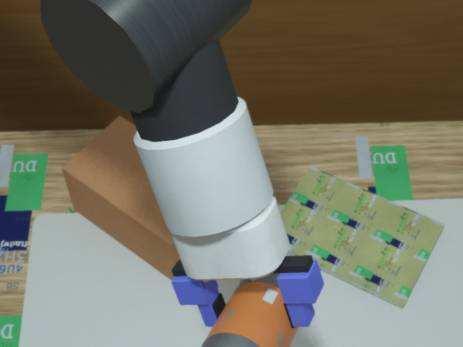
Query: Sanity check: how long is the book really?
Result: Approximately 17 centimeters.
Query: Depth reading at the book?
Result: That's 100 centimeters.
